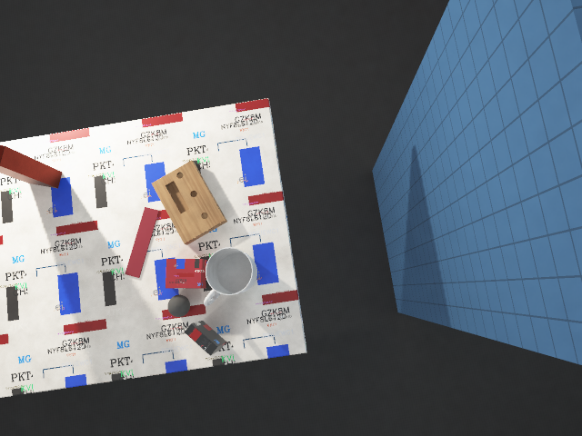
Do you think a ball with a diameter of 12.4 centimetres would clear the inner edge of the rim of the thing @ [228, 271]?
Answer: No.
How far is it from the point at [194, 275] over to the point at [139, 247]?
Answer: 14.3 centimetres.
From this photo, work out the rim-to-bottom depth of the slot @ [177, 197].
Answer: 1.2 centimetres.
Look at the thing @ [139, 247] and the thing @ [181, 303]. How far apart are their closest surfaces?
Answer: 8.5 centimetres.
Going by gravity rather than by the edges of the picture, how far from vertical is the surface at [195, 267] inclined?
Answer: 90 deg.
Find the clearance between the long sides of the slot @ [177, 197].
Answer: 2.0 centimetres.
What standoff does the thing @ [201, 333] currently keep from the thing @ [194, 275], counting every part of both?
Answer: 6.3 centimetres.
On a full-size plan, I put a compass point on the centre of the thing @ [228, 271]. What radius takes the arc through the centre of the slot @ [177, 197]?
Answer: 19.3 centimetres.
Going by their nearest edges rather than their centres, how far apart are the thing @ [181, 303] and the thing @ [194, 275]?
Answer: 1.3 centimetres.
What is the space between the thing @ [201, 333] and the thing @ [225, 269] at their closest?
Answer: 3.5 centimetres.
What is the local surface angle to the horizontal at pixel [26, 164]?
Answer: 90 deg.
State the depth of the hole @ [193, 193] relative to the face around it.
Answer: 0.8 centimetres.
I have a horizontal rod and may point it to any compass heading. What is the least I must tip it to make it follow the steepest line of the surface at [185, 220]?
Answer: 0 deg.
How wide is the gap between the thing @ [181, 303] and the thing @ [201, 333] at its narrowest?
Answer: 3.0 centimetres.
